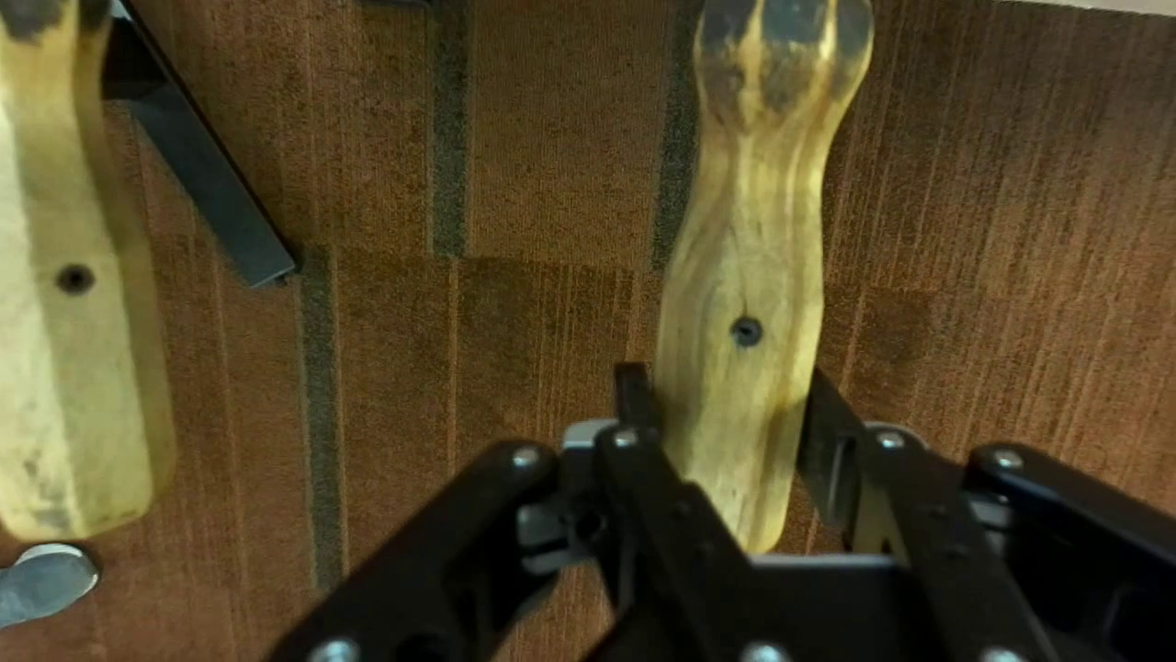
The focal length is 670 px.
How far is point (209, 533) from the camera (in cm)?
113.3
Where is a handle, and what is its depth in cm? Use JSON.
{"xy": [753, 231], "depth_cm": 13.1}
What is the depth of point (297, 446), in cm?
108.5
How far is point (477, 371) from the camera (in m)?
1.054
